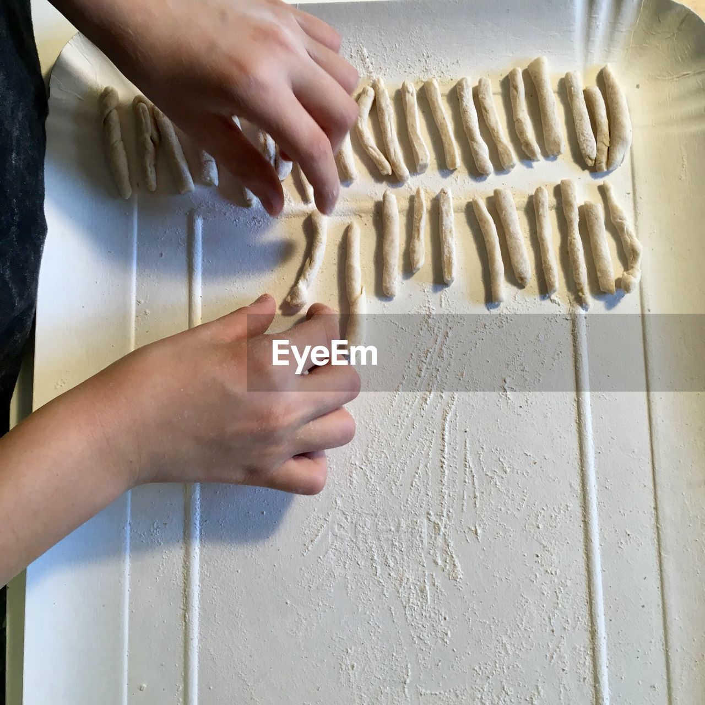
At what distance from the camera does the raw pasta dough at [354, 289] appear?
Answer: roughly 336 millimetres
Does the pasta dough log at [574, 239] sit beyond the 140 millimetres mark from the camera? Yes or no?
Answer: yes
Where along the depth axis is the spot at [188, 193], counting from the camera?
Answer: roughly 347 millimetres
